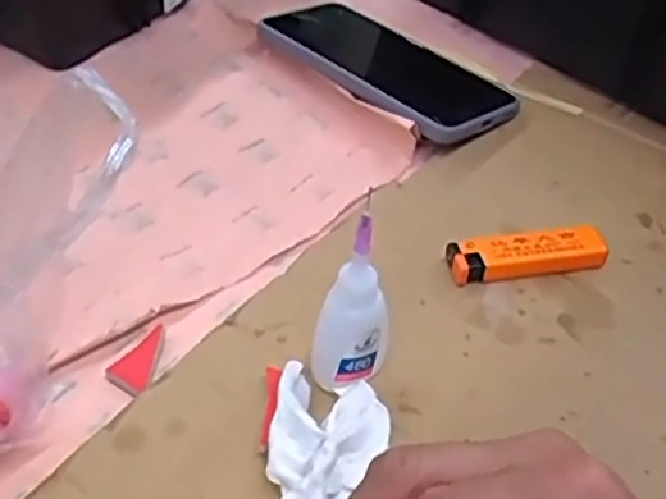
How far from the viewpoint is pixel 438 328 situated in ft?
1.33

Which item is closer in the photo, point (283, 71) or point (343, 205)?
point (343, 205)

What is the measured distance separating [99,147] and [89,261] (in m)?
0.10

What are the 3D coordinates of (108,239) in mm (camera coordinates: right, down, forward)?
(-113, -5, 438)

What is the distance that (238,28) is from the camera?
23.28 inches

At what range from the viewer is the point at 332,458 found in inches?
12.79

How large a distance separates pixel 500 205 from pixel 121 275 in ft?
0.69

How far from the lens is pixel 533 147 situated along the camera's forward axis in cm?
51.1

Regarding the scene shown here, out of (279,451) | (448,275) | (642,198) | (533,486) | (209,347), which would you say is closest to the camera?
(533,486)

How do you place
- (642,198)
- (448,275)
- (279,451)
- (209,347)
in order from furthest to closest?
(642,198)
(448,275)
(209,347)
(279,451)

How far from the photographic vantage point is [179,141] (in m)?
0.50

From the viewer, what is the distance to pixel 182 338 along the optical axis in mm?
399

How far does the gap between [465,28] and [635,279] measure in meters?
0.24

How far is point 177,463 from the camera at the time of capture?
0.34m

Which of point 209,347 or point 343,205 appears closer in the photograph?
point 209,347

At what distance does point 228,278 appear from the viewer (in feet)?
1.40

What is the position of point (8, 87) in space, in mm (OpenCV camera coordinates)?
(-196, -97, 531)

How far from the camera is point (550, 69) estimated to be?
0.58 meters

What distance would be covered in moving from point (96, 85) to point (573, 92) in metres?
0.36

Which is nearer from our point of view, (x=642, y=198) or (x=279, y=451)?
(x=279, y=451)

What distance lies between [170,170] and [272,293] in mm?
112

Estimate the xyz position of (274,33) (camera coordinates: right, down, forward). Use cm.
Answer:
(-3.7, -13.8, 56.0)

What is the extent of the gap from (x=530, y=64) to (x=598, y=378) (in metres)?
0.27
